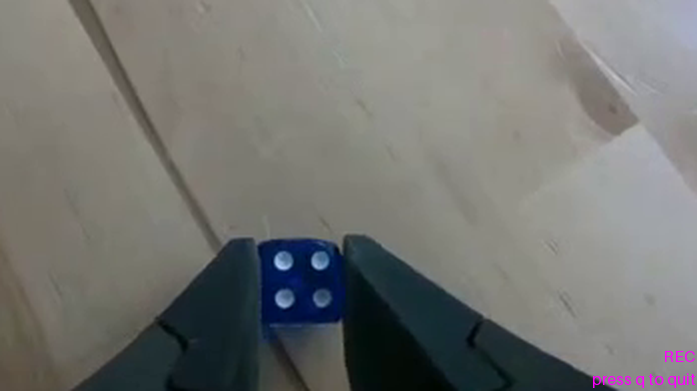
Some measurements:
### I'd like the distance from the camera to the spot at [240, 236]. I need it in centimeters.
12 cm

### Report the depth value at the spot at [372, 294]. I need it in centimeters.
9 cm

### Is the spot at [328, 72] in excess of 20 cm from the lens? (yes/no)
No

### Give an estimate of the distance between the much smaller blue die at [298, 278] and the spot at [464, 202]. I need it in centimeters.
4 cm

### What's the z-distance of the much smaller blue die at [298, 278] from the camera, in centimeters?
11 cm

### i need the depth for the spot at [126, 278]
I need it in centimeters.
11 cm

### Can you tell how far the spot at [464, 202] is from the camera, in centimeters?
13 cm

